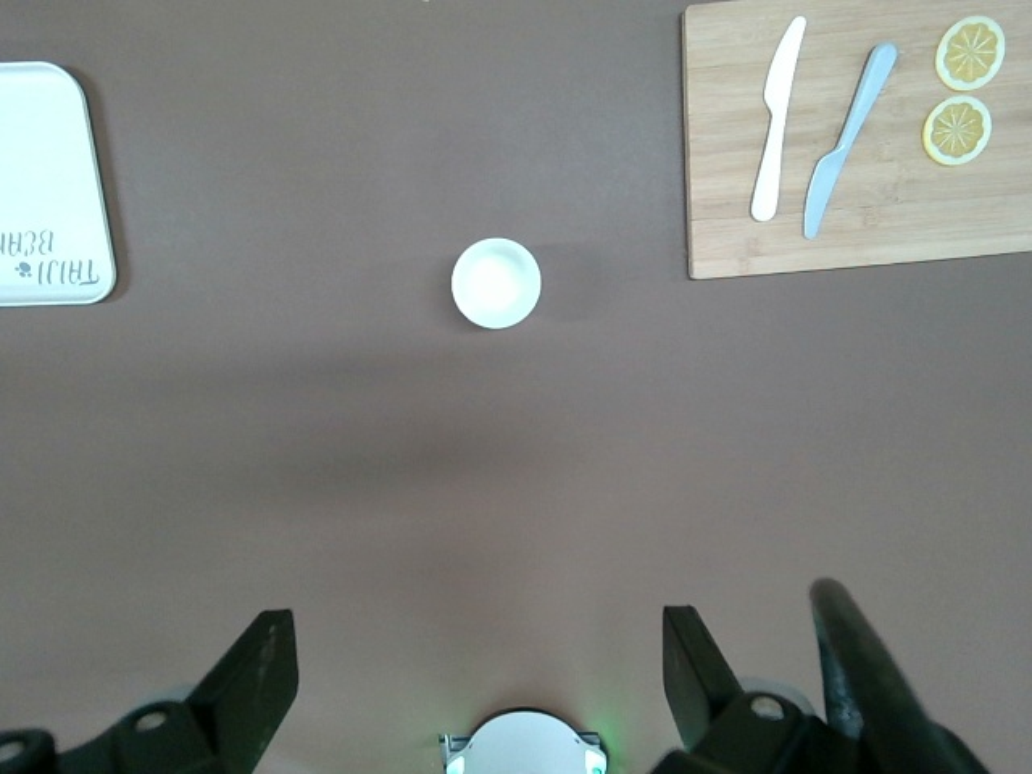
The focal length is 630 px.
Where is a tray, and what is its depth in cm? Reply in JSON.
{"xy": [49, 163], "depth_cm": 59.2}
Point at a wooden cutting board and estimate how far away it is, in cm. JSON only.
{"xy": [855, 163], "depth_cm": 56.9}
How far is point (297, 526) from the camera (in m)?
0.676
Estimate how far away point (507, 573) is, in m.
0.684
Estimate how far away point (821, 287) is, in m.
0.608
